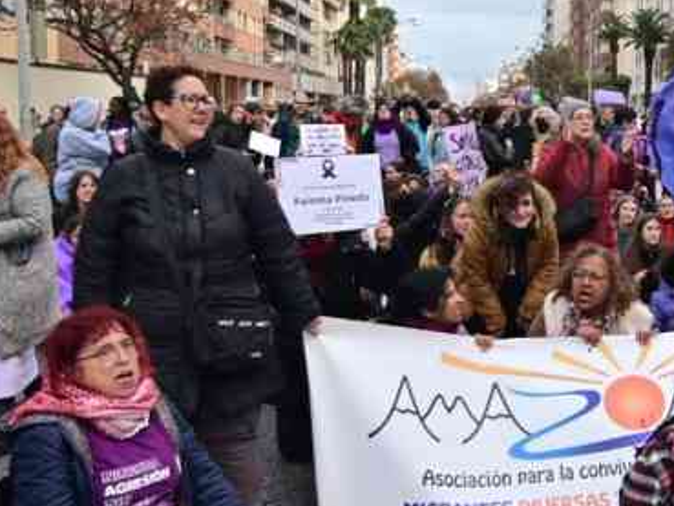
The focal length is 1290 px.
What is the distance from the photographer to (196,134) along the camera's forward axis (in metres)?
4.89

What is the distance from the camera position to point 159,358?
4.93 meters

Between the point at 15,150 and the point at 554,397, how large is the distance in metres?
2.94

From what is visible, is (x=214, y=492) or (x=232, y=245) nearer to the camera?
(x=214, y=492)

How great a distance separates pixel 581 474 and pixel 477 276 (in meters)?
1.41

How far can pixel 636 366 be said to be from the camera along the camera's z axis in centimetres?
600

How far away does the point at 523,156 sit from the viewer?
59.5 feet

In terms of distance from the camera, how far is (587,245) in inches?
250

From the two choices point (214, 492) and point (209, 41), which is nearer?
point (214, 492)

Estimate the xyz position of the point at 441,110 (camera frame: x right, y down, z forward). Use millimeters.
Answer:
(1497, -1998, 18475)

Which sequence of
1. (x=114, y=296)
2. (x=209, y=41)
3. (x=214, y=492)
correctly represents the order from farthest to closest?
(x=209, y=41)
(x=114, y=296)
(x=214, y=492)

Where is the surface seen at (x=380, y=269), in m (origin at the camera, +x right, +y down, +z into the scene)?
(0.29, 0.11, 8.17)

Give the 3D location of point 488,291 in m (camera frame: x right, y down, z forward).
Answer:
(0.79, 0.20, 6.73)

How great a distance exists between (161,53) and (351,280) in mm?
48201

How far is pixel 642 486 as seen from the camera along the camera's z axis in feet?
13.2

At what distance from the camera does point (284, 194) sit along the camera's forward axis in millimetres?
8791

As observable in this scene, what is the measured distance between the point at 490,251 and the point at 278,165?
2.67 meters

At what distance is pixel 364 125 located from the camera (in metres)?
17.1

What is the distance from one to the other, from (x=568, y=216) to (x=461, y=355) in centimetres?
248

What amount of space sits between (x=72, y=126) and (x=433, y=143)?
5873 millimetres

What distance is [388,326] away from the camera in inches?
249

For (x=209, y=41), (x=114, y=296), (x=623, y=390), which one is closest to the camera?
(x=114, y=296)
